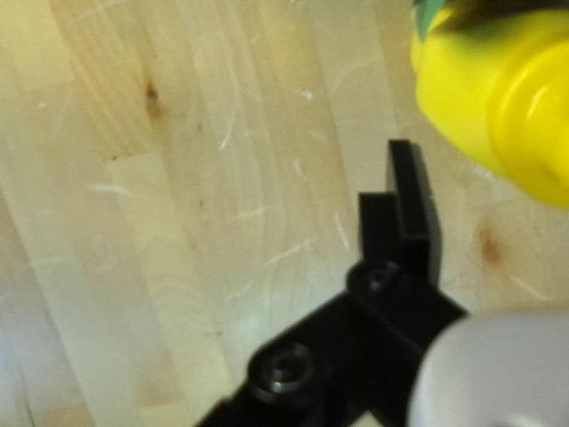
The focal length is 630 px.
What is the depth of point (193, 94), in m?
0.29
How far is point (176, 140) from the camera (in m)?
0.30
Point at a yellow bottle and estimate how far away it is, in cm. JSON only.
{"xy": [543, 89], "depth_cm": 14.0}
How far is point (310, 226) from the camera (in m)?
0.30
